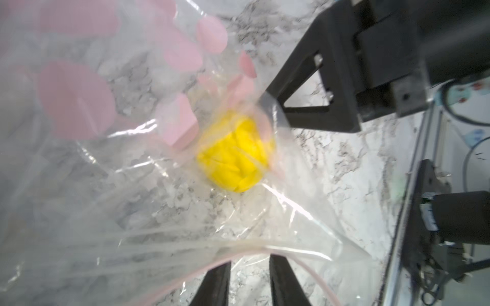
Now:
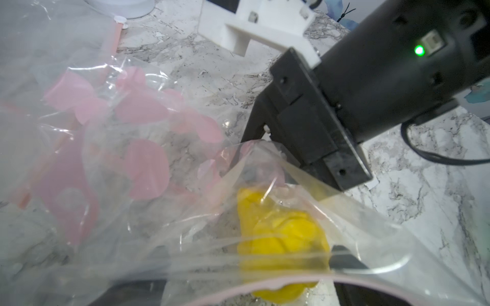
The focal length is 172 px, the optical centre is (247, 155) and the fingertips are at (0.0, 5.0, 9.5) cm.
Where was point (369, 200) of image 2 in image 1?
[322, 154]
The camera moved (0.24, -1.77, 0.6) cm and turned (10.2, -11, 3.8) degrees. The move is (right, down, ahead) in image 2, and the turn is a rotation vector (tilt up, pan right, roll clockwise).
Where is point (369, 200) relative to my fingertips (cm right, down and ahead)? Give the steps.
In image 1: (322, 154)
Lens distortion: small, but non-square pixels can throw off triangulation
Depth by eye ≈ 19.3 cm
Right of the camera ≈ 13.8 cm
Down from the camera ≈ 4.6 cm
From the fingertips = (right, down, depth) − fingertips = (13.8, 4.6, 19.3) − (0.0, 5.0, 9.5) = (13.8, -0.4, 9.8) cm
Would closing now pinch that exact spot? no
